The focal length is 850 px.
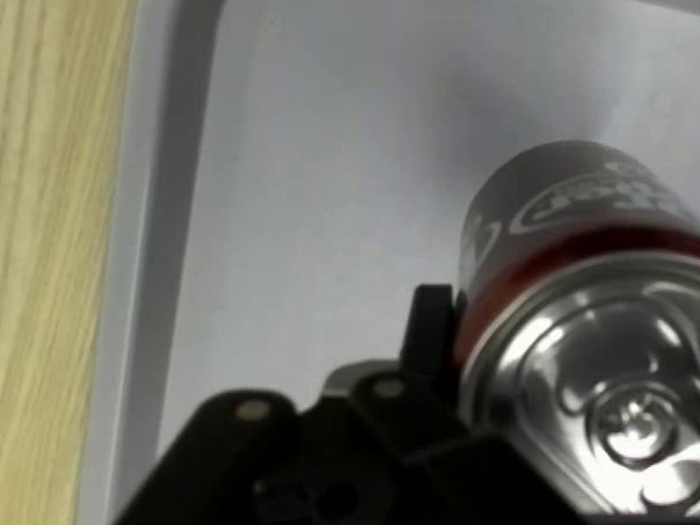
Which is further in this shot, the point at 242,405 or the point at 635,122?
the point at 635,122

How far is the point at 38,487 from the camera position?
30.9 cm

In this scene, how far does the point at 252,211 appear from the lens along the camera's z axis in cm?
27.0

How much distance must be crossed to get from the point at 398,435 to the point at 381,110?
6.48 inches

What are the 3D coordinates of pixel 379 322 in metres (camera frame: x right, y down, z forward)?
(0.010, 0.020, 0.283)

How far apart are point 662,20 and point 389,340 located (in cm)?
13.4

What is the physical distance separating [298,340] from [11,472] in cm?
11.1

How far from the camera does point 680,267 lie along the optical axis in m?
0.126

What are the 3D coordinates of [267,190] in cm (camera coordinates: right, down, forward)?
(-2.5, -2.2, 26.7)

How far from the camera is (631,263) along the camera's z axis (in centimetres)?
12.8

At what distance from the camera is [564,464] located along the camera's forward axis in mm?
135

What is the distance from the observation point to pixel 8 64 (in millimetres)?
258

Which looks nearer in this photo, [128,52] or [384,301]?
[128,52]

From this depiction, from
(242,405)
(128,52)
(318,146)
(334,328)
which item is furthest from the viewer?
(334,328)

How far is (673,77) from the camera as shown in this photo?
0.252 m

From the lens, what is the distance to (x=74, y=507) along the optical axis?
12.27 inches

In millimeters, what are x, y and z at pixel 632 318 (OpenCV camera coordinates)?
(44, 9, 129)

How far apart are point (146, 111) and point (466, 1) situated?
0.320 ft

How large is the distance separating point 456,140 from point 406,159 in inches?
0.65

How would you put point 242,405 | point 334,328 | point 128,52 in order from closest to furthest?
point 242,405
point 128,52
point 334,328

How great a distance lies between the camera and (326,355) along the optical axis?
28.7cm

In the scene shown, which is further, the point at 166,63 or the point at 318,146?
the point at 318,146

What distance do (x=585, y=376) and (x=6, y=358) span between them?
218 millimetres
